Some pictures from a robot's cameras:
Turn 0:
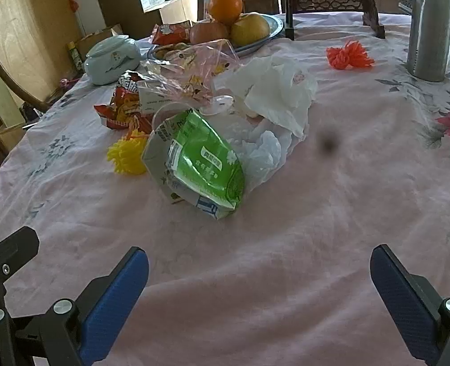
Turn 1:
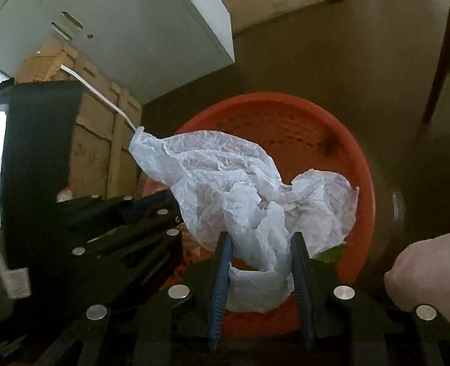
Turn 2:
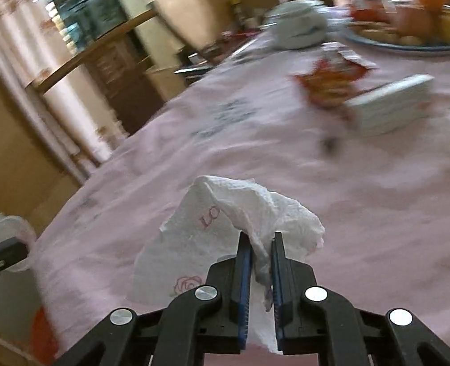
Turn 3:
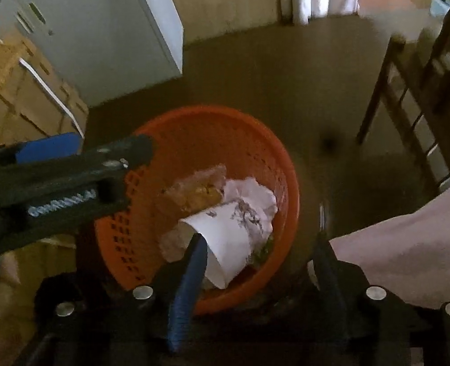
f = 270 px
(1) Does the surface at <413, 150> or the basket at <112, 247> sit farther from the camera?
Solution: The surface at <413, 150>
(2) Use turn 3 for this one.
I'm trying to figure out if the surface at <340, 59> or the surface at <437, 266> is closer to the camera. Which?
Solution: The surface at <437, 266>
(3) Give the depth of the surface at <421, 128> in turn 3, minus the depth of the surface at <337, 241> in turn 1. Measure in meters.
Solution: 0.311 meters
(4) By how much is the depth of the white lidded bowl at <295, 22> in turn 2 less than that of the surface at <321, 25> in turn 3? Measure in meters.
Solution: 0.743 meters
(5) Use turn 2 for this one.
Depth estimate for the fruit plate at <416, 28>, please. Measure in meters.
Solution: 0.319 meters
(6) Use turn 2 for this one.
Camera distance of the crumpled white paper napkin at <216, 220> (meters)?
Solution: 0.131 meters
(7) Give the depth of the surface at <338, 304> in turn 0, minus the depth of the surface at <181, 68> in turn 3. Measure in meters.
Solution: -0.959 meters
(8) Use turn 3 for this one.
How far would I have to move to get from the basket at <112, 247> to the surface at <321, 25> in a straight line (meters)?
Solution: 1.420 meters
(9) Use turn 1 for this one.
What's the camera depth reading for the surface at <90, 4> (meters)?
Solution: 0.705 meters
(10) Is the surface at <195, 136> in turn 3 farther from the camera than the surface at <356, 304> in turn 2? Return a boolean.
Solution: True
